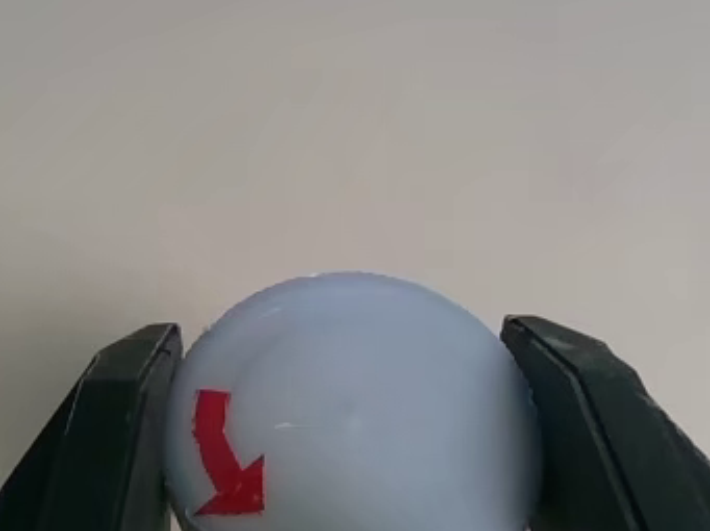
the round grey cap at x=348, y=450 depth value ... 0.101 meters.
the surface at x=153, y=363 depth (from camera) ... 0.109 meters.
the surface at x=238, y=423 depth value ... 0.105 meters.
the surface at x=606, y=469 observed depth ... 0.091 meters.
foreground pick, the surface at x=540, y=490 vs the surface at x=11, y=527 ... The surface at x=11, y=527.
